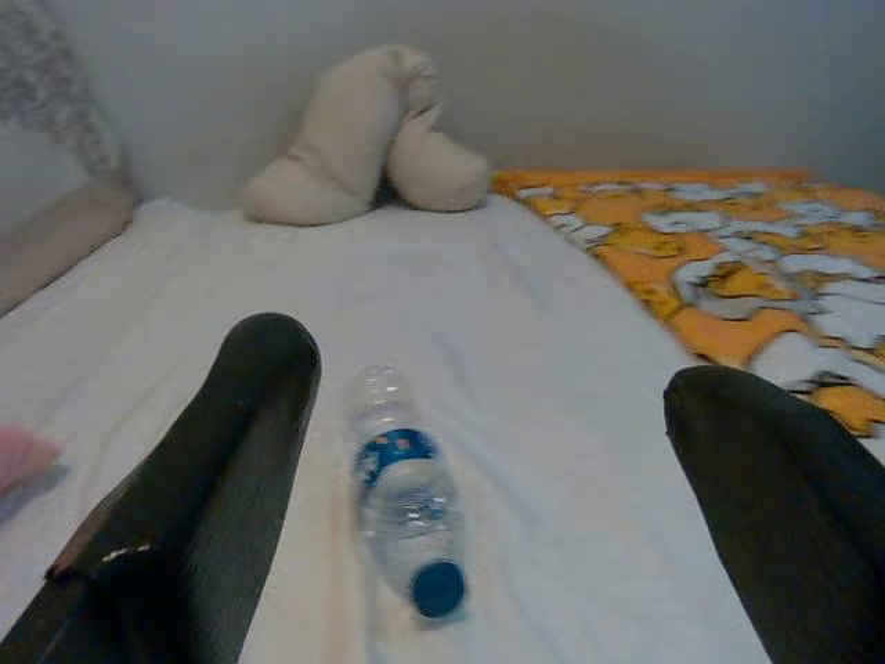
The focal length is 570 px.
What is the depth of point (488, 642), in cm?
30.2
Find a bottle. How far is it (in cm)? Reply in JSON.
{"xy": [407, 501], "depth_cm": 34.0}
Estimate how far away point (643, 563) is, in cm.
34.4
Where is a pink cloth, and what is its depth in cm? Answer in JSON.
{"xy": [25, 455], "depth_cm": 38.2}
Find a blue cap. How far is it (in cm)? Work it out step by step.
Position in the image: (437, 587)
Edge pixels: (412, 597), (463, 580)
Apparent size = √((463 - 412)² + (597 - 580)²) = 54 px
Physical size ≈ 2.9 cm
Distance = focal length × physical size / apparent size = 570 × 2.9 / 54 = 30.6 cm
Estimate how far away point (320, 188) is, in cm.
100.0
